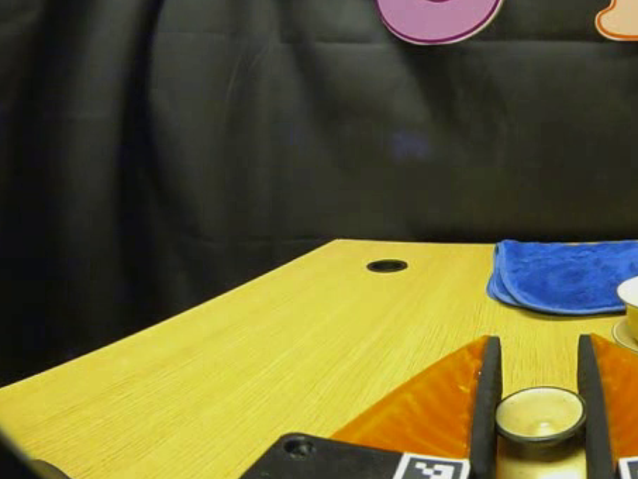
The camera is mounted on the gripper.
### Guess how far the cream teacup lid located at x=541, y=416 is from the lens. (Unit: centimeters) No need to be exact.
10 centimeters

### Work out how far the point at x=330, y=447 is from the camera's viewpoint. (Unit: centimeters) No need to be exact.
9 centimeters

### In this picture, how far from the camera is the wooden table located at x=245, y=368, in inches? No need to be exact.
14 inches

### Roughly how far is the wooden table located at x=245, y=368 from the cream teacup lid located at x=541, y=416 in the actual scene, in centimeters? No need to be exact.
28 centimeters

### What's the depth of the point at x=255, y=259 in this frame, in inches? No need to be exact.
31 inches

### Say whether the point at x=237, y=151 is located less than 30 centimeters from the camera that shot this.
no

